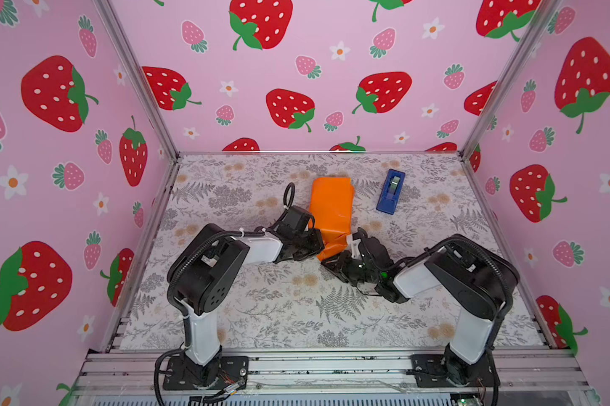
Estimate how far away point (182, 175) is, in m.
1.172
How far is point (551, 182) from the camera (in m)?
0.845
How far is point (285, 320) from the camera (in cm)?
83.7
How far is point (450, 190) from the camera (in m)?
1.131
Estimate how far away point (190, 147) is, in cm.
125.1
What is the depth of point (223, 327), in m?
0.826
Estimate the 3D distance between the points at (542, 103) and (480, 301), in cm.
74.6
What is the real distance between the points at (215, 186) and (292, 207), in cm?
45.3
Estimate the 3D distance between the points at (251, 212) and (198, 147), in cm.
39.8
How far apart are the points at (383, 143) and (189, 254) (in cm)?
93.9
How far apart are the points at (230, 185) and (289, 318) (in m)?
0.522
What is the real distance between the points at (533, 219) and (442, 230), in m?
0.251
